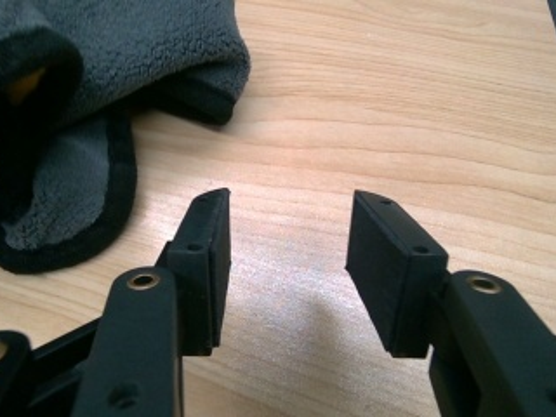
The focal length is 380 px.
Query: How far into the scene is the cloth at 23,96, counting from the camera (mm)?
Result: 124 millimetres
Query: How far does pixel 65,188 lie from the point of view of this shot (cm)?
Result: 12.7 centimetres
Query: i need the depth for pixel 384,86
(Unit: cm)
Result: 18.2 centimetres
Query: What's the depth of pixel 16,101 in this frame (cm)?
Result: 12.5 centimetres
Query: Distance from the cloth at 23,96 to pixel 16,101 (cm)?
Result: 0.3 centimetres
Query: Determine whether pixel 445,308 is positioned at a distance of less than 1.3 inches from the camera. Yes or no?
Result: no
